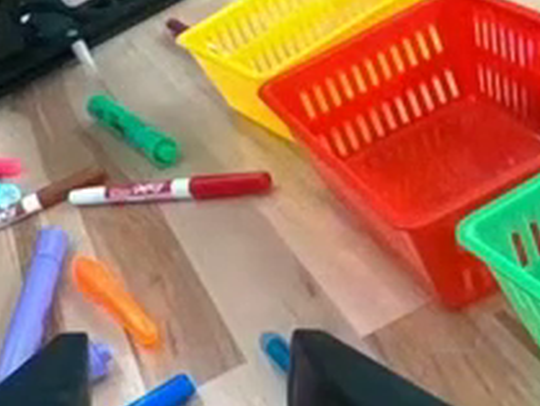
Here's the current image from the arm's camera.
how far is pixel x=267, y=156 from pixel x=251, y=34 in real life
[a] 300 millimeters [b] 170 millimeters [c] 530 millimeters [d] 96 millimeters
=> [d] 96 millimeters
how far is pixel x=135, y=254 from pixel x=430, y=290 in real life
[a] 101 millimeters [b] 163 millimeters
=> [b] 163 millimeters
how far is pixel x=76, y=37 from pixel x=525, y=200 in real life
[a] 122 millimeters [b] 1035 millimeters [c] 508 millimeters [d] 249 millimeters
=> [c] 508 millimeters
how much farther is pixel x=76, y=37 compared to pixel x=251, y=34
[a] 357 millimeters [b] 176 millimeters [c] 87 millimeters [d] 722 millimeters
=> [b] 176 millimeters
